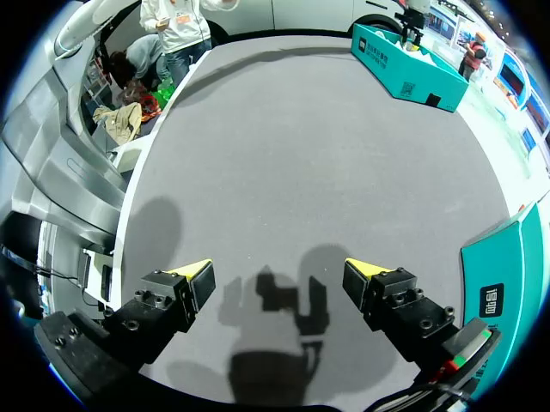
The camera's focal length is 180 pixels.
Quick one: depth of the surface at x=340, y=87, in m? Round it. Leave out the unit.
0.38
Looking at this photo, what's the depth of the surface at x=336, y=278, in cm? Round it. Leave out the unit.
21
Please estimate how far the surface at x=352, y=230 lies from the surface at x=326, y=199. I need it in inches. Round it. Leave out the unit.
2
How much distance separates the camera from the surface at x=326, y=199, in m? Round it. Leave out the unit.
0.25
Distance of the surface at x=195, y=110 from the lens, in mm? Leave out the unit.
388
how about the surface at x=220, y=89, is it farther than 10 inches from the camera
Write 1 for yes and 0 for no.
1
